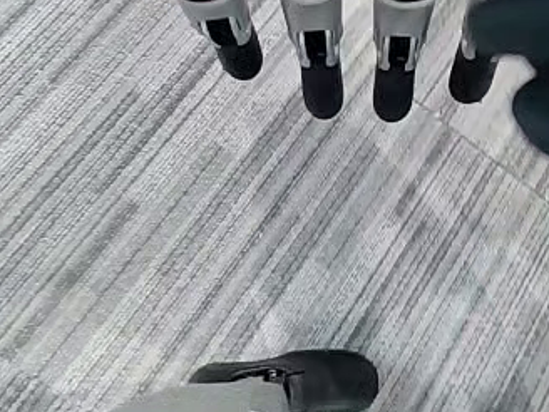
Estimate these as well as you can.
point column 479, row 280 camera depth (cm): 55.3
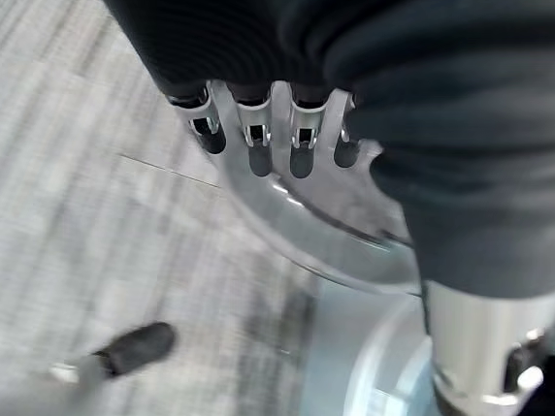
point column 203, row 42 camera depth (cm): 7.4
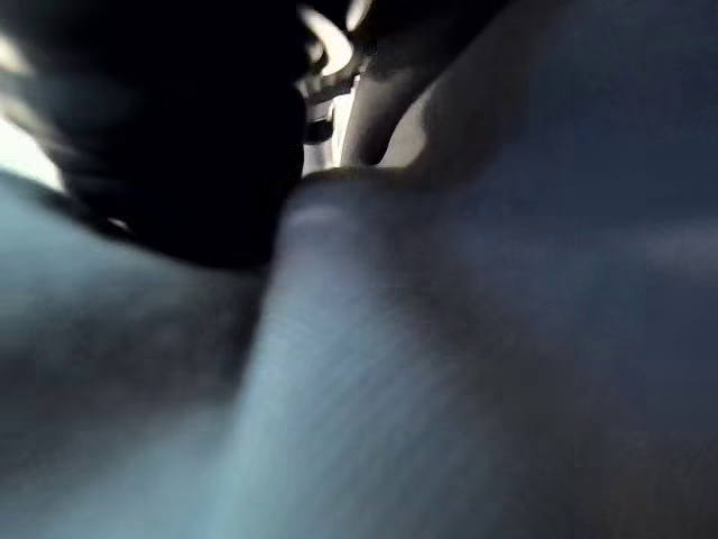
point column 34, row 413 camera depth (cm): 4.2
